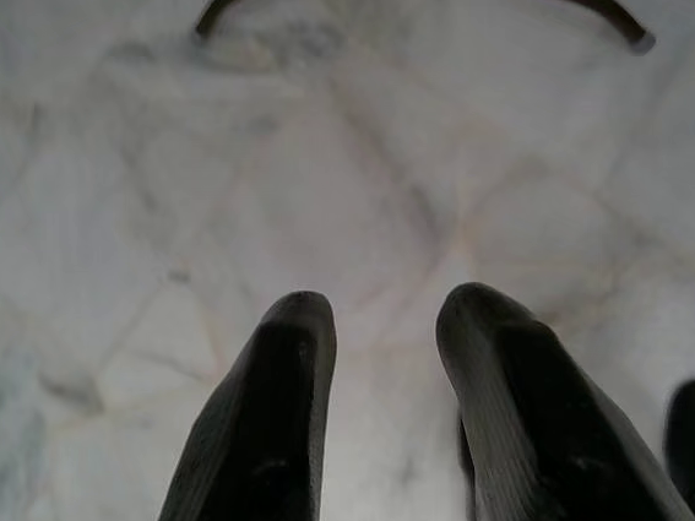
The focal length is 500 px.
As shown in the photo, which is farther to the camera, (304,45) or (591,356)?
(304,45)

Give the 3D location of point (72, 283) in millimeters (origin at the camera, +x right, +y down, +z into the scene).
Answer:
(-459, 39, 823)

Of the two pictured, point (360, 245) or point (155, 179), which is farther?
point (155, 179)

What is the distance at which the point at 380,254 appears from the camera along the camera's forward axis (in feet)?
2.331

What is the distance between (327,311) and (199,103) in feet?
2.693

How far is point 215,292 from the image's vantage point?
762 millimetres

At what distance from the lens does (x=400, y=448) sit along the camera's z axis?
667 millimetres

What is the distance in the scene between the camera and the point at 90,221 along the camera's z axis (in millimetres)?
831

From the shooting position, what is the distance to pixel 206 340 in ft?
2.456

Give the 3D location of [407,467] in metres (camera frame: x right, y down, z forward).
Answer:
(0.082, 0.282, 0.662)

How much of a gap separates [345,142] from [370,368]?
34.4cm

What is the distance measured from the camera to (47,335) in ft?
2.692

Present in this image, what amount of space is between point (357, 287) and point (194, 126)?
0.391m

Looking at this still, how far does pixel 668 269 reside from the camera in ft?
2.077

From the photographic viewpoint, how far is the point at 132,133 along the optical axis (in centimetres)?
83.5

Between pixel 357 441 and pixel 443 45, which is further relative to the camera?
pixel 443 45

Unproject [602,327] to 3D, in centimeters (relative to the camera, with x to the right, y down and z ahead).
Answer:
(33.5, 8.9, 63.8)

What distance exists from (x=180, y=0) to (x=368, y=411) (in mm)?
746

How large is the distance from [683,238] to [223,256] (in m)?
0.649

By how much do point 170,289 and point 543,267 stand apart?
56.0 cm

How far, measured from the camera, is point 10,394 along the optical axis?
0.820m
